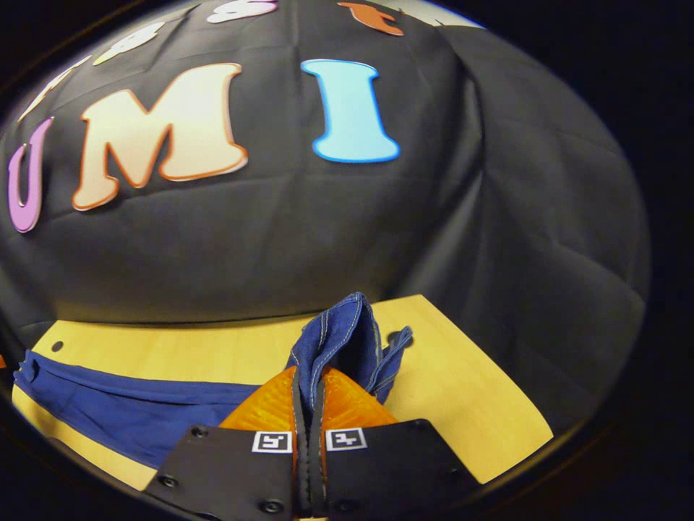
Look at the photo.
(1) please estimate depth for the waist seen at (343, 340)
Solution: about 128 mm
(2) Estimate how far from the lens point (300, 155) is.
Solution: about 333 mm
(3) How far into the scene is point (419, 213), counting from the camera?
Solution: about 461 mm
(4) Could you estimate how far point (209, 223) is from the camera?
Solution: about 320 mm
